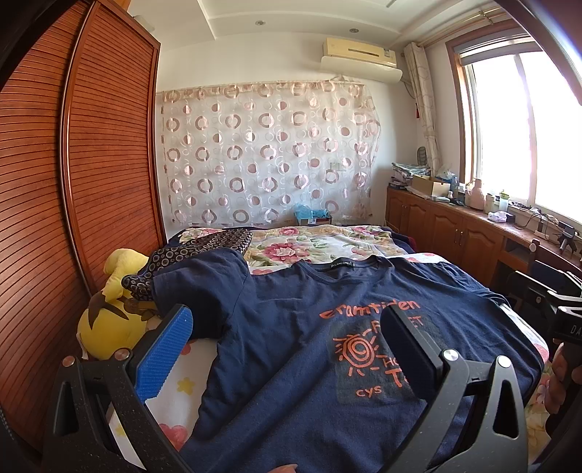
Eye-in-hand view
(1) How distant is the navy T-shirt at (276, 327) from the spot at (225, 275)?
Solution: 4.2 inches.
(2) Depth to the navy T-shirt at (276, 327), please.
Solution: 12.1 inches.
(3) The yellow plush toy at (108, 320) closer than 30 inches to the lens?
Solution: Yep.
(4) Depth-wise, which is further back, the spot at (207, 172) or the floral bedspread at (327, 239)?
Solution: The spot at (207, 172).
